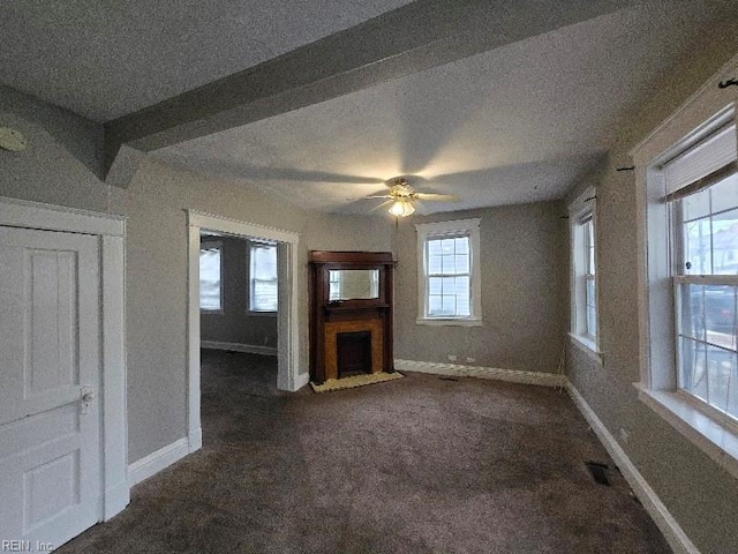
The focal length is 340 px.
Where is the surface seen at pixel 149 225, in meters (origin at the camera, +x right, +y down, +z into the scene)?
(-1.65, -0.38, 2.53)

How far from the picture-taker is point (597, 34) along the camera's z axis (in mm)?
1384

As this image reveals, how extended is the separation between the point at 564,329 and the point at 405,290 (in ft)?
7.32

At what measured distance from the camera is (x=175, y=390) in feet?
9.02

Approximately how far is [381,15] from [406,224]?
4.12m

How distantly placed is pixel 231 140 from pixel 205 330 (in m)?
5.75

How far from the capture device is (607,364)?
2787 millimetres

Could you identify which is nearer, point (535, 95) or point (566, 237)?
point (535, 95)

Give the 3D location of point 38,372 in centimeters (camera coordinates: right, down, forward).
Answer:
(-177, 51, 181)

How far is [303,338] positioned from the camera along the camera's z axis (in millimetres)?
4574

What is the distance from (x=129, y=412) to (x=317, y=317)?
2.49 metres

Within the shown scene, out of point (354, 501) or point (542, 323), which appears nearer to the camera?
point (354, 501)

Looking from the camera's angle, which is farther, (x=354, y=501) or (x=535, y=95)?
(x=354, y=501)

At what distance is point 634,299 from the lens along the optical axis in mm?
2215

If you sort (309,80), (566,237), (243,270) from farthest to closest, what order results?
(243,270) > (566,237) > (309,80)

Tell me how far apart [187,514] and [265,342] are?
463 centimetres

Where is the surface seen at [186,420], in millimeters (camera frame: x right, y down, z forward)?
(-1534, 1205, 2832)

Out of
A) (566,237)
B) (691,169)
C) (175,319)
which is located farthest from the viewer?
(566,237)

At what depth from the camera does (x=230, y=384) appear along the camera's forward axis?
472 centimetres

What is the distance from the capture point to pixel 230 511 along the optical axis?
2096mm

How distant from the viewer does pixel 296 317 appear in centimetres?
441

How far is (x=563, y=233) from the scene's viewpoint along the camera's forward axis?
14.1 feet

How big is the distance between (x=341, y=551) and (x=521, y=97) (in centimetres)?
263
